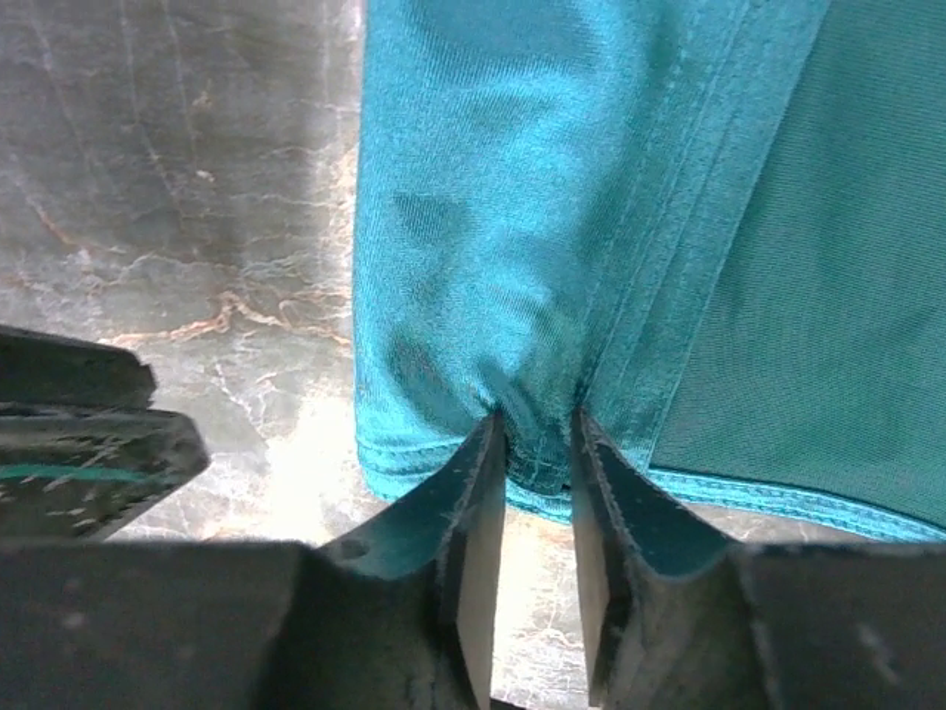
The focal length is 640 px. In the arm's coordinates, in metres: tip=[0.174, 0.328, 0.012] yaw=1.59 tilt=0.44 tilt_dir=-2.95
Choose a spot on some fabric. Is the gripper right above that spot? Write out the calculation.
Fabric: pixel (776, 225)
Going straight down, the gripper lands at: (538, 429)
Error right in the picture ≈ 0.047 m
Error up in the picture ≈ 0.049 m
Picture right, in the arm's axes = (cos(yaw), sin(yaw)) = (cos(1.59), sin(1.59)) = (-0.019, 1.000)
Picture up, in the arm's axes = (-sin(yaw), cos(yaw)) = (-1.000, -0.019)
Move = error right * picture right + error up * picture up = 0.047 * (-0.019, 1.000) + 0.049 * (-1.000, -0.019) = (-0.050, 0.046) m
New position = tip + move = (0.174, 0.328) + (-0.050, 0.046) = (0.124, 0.374) m
Length of the move = sqrt((-0.050)^2 + 0.046^2) = 0.068 m
Lined up (within 0.02 m)? 0.068 >= 0.02, so no
